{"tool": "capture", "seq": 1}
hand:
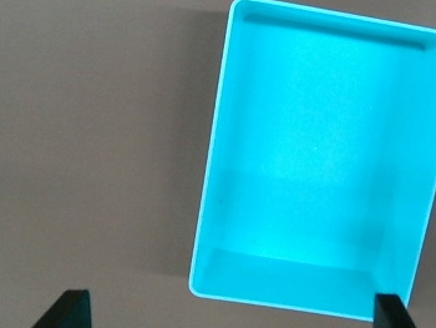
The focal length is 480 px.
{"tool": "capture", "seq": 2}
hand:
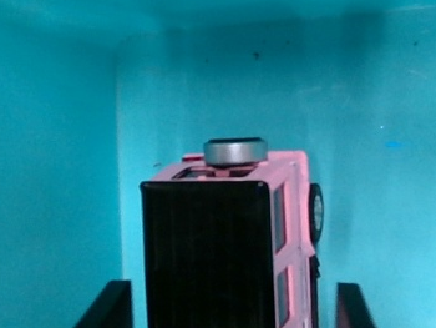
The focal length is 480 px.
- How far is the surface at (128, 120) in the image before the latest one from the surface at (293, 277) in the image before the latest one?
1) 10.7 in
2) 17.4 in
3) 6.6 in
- 1
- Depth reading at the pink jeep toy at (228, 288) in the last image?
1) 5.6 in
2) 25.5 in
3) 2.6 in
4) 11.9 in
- 1
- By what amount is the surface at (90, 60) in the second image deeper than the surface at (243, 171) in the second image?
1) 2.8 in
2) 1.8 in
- 2
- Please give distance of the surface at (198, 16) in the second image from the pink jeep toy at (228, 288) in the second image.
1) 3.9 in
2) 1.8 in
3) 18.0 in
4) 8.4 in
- 1
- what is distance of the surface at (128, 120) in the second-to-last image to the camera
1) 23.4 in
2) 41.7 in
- 1
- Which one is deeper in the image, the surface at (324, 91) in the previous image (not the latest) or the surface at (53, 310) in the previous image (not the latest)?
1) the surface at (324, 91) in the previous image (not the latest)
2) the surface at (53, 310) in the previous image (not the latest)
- 1
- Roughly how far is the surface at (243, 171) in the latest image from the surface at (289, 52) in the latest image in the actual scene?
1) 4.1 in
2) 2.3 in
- 2
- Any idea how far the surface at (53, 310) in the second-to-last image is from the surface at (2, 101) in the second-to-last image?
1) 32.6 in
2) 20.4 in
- 2
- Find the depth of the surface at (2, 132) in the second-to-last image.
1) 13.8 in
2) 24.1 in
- 2
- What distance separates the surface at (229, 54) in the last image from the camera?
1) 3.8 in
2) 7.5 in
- 2
